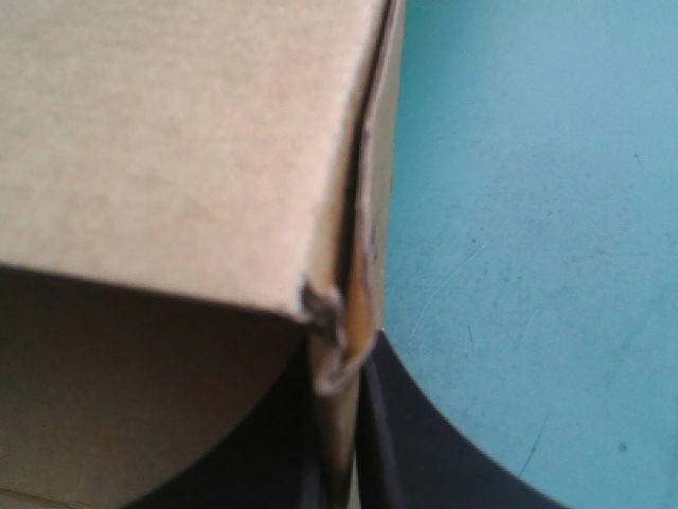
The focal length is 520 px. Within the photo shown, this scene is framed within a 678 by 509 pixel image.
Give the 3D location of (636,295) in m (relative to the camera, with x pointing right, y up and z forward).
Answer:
(0.153, -0.034, 0.270)

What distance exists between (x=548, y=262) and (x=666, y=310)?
59mm

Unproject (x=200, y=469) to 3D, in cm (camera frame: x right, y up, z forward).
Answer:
(-1.7, -3.0, 6.7)

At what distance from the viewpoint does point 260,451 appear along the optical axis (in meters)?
0.072

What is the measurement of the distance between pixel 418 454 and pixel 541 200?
0.263 metres

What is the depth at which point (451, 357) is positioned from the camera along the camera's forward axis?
0.841 feet

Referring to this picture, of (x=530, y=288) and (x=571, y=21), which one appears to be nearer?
(x=530, y=288)

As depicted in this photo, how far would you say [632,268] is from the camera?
0.916 ft

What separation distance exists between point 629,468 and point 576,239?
11.8cm

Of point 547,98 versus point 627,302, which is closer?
point 627,302

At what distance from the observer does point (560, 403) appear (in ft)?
0.794

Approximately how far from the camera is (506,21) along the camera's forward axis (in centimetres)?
40.3

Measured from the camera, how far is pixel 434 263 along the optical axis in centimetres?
28.7

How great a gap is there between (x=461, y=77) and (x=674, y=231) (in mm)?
166

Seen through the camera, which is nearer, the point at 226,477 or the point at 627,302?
the point at 226,477

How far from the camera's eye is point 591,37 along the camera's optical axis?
388mm

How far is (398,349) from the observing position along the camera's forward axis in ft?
0.854

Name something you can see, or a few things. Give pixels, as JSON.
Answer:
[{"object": "back wall", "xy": [160, 139]}]
